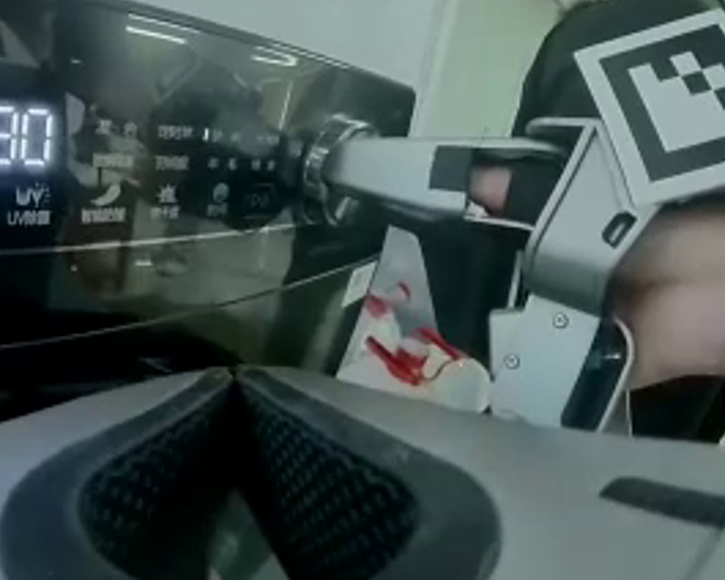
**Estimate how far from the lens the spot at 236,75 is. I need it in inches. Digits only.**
6.0

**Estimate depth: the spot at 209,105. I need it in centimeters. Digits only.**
14.8

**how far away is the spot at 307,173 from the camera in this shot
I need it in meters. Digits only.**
0.215

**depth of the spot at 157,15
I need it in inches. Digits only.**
4.4

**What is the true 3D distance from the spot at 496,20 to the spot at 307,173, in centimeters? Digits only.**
284.5

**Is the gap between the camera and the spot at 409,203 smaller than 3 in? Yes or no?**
no

